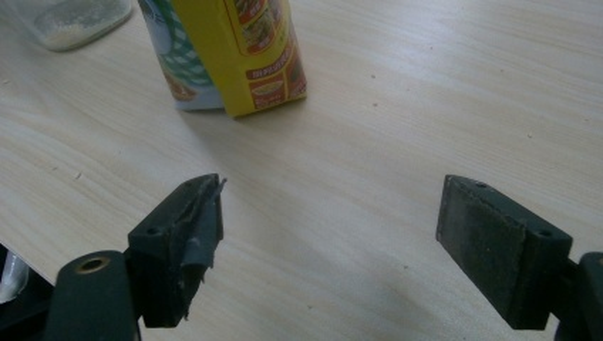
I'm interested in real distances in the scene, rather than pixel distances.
Measured point to point, the spot at pixel (110,198) and the spot at pixel (229,71) are 3.6 inches apart.
Relative to the camera, the spot at pixel (484,283) sits at a depth of 3.1 inches.
The photo places the spot at pixel (268,130) at a depth of 7.0 inches.
